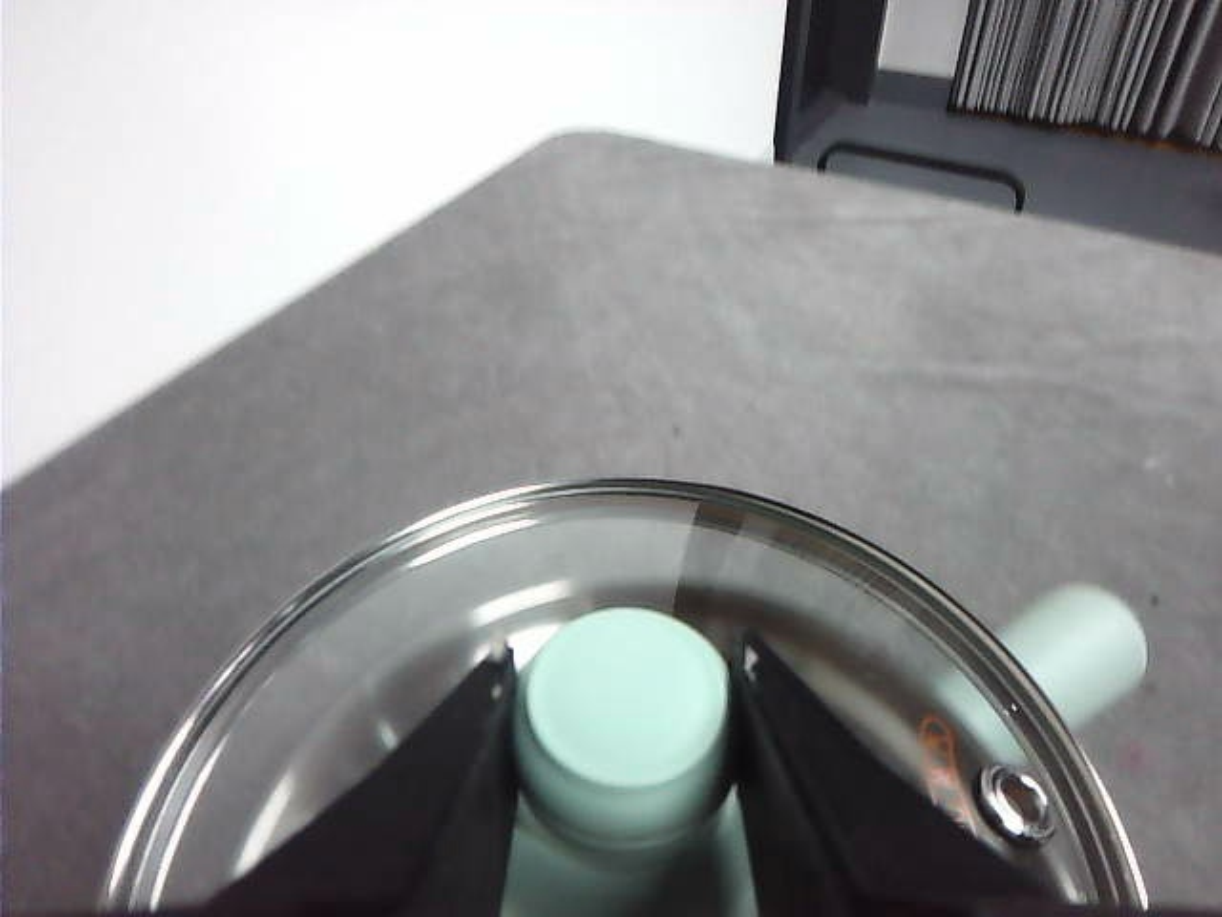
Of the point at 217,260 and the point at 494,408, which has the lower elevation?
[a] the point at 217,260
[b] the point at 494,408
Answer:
[b]
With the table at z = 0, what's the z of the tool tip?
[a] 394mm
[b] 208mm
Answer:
[b]
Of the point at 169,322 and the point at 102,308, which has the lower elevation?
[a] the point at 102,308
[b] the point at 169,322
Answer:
[b]
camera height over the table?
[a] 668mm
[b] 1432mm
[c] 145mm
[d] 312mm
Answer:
[d]
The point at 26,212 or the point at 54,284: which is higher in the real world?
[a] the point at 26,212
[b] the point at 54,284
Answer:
[a]
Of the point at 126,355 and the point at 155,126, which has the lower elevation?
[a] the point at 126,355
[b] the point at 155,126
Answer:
[a]
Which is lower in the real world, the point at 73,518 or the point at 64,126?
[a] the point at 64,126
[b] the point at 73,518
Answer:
[b]
